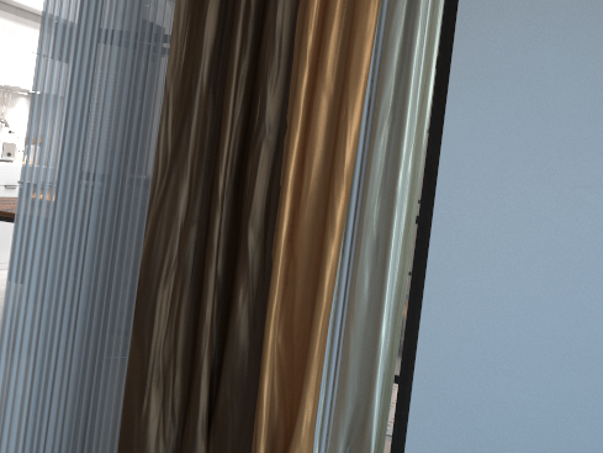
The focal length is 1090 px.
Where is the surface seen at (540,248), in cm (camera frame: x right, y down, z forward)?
(71, 6, 329)

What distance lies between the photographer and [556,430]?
3.29 metres

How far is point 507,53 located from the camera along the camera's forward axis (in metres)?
3.30

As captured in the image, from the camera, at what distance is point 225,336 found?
3.43 metres

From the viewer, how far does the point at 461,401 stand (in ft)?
11.0

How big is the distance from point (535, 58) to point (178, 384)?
1.47 m

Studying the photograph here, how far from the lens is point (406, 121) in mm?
3240

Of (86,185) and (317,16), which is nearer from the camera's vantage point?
(317,16)

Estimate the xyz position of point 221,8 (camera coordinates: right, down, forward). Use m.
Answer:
(-0.25, -0.68, 3.38)

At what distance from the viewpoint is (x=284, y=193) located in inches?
130

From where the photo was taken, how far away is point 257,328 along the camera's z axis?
11.1 feet

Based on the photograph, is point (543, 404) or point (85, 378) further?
point (85, 378)

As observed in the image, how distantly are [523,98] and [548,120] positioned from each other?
0.32 feet

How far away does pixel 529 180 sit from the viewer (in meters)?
3.29

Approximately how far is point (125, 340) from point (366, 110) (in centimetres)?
107

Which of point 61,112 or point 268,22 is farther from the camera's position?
point 61,112

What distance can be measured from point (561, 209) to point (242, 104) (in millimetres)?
1023

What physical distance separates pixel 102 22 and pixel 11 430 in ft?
4.52

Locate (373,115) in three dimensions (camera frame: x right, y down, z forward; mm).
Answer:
(219, -341, 3343)

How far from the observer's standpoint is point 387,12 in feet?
10.9

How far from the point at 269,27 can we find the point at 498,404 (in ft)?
4.37
